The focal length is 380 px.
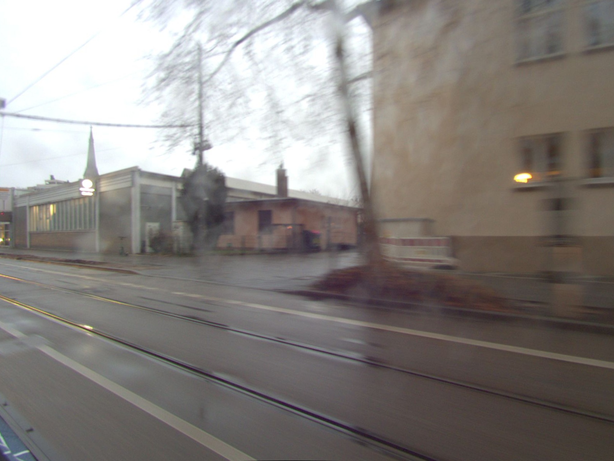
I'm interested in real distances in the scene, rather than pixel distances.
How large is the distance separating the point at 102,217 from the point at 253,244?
41.5 ft

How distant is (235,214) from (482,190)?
1755 cm

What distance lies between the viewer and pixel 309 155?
1371cm

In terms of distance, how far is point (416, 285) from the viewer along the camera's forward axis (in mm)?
7891

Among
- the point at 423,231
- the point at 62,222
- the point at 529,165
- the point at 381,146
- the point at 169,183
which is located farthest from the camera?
the point at 62,222

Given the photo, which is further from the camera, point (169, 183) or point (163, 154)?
point (169, 183)

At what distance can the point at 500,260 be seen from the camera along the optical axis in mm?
12185

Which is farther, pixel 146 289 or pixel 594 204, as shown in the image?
pixel 594 204

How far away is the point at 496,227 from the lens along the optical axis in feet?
40.1

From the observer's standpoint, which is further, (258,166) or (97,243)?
(97,243)

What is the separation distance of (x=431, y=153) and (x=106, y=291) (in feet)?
55.7

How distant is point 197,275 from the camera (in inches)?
527

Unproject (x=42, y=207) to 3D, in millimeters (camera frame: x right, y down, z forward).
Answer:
(-32046, -2684, 45278)

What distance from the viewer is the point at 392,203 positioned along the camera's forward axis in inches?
849

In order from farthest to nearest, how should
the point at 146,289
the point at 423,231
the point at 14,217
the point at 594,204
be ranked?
the point at 14,217, the point at 423,231, the point at 594,204, the point at 146,289

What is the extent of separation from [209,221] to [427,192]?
1258cm

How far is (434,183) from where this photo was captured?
20.5 metres

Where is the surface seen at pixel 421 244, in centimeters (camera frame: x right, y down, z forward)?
(408, 48, 1383)

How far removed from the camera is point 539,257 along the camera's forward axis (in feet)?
38.5

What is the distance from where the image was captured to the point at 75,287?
35.0ft

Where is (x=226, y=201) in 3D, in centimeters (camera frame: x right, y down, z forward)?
(-506, -174, 2375)

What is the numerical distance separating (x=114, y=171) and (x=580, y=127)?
2746 centimetres

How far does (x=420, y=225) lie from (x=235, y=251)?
11311mm
